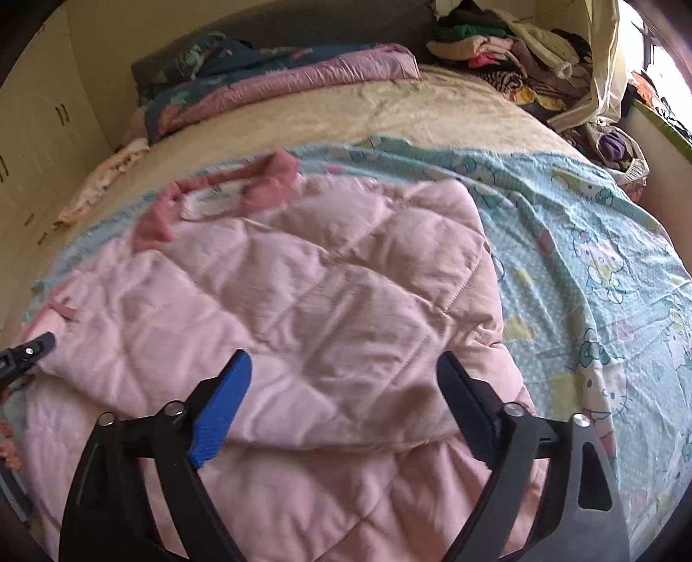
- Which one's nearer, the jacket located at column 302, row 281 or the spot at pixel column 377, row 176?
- the jacket located at column 302, row 281
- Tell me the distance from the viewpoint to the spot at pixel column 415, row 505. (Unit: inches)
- 3.5 in
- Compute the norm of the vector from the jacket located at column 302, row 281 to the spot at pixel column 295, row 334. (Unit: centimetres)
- 3.3 cm
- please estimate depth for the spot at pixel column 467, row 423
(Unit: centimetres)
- 7.5 cm
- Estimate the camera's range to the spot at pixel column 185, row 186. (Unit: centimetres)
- 32.2 cm
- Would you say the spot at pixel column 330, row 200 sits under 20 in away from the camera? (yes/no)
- yes
